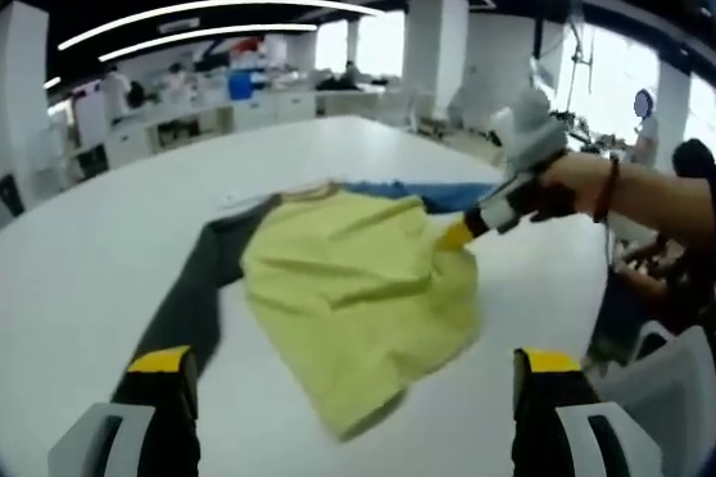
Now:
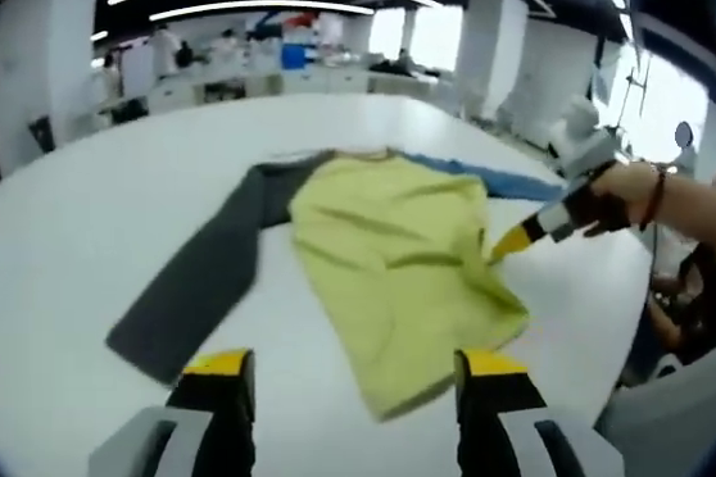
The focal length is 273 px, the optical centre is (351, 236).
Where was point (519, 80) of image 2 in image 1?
[465, 75]
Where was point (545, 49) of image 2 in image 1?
[489, 40]
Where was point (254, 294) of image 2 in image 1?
[220, 352]
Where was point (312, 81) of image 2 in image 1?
[261, 109]
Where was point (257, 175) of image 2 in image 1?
[209, 234]
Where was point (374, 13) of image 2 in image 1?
[317, 28]
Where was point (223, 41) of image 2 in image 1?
[172, 76]
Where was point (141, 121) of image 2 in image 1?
[99, 178]
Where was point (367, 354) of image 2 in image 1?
[321, 391]
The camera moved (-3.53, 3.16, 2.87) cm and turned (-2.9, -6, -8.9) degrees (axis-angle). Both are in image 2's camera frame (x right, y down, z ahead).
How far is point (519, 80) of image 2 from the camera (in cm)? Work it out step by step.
Same point in image 1: (465, 75)
Lens distortion: too large to triangulate
Depth by eye: about 346.3 cm
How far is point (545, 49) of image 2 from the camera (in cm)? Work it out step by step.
Same point in image 1: (489, 40)
Lens distortion: too large to triangulate
Depth by eye: about 279.5 cm
